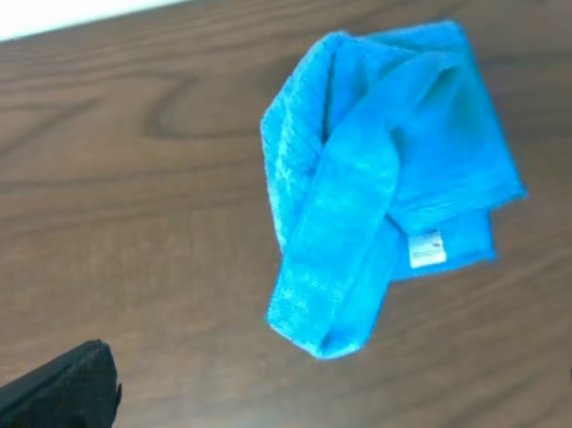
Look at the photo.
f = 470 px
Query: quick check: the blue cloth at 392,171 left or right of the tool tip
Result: right
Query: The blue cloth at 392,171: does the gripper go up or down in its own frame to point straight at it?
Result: Down.
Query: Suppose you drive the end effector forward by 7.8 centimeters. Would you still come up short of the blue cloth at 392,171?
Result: Yes.
